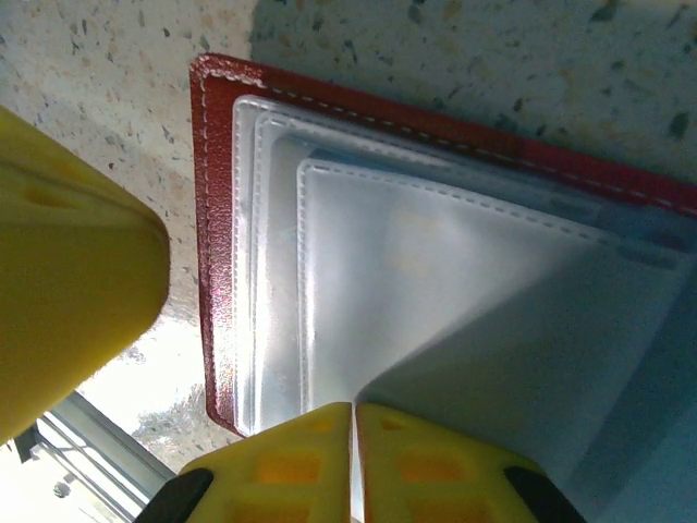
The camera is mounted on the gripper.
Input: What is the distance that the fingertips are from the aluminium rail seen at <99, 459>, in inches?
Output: 8 in
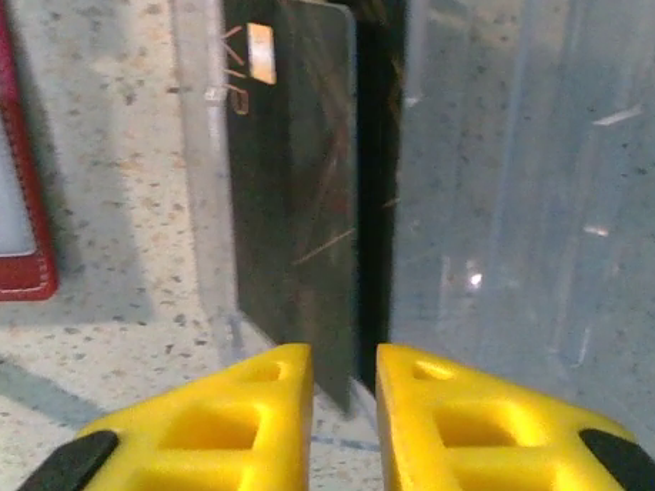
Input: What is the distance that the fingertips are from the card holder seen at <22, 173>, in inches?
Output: 4 in
